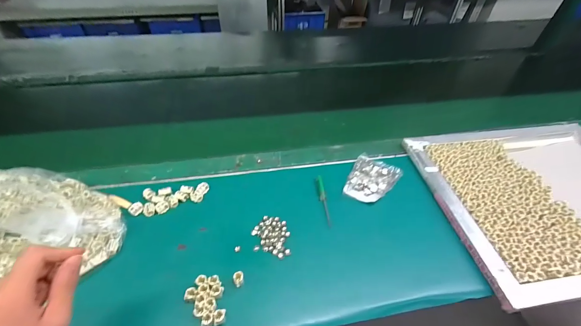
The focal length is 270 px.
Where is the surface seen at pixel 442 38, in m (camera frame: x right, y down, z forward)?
(1.085, -0.886, 1.925)

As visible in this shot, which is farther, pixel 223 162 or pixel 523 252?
pixel 223 162

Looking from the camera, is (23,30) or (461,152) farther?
(23,30)

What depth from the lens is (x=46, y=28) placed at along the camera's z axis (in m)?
1.679

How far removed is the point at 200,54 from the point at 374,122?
0.711 m

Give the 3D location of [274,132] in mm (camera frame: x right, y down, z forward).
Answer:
(-40, -77, 675)

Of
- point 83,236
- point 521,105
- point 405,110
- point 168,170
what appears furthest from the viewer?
point 521,105

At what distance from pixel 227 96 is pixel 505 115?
1000 millimetres

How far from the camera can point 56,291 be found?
27.3 cm

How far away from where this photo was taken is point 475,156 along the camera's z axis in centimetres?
58.4

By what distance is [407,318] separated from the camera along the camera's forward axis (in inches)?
44.46

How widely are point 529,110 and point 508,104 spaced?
72 mm

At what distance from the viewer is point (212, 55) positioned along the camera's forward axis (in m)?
1.129

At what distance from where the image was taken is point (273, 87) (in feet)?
2.974

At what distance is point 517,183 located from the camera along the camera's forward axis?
1.748 ft

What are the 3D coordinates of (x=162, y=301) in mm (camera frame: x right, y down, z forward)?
(-206, 223, 436)

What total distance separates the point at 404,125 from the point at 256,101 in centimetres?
48.7

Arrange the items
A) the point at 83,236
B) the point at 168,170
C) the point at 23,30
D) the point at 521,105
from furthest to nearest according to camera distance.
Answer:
the point at 23,30
the point at 521,105
the point at 168,170
the point at 83,236

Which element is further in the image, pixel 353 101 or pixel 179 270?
pixel 353 101

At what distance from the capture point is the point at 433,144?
602mm

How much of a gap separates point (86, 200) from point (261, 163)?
0.325 meters

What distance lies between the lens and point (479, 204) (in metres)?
0.502

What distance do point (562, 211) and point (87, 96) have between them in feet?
4.232
